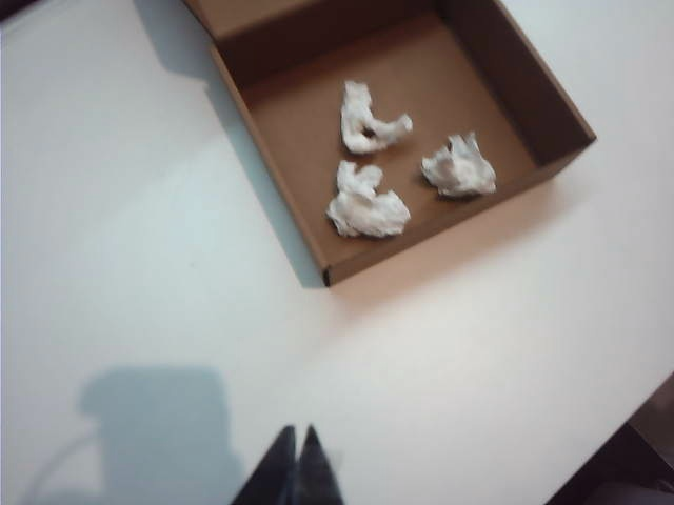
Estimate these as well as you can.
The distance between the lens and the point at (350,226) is 36.0 centimetres.
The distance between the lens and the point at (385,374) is 34.5 centimetres.
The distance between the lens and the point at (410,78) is 40.3 centimetres.
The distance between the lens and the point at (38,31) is 40.6 centimetres.
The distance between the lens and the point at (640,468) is 101.5 centimetres.
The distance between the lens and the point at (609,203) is 38.3 centimetres.
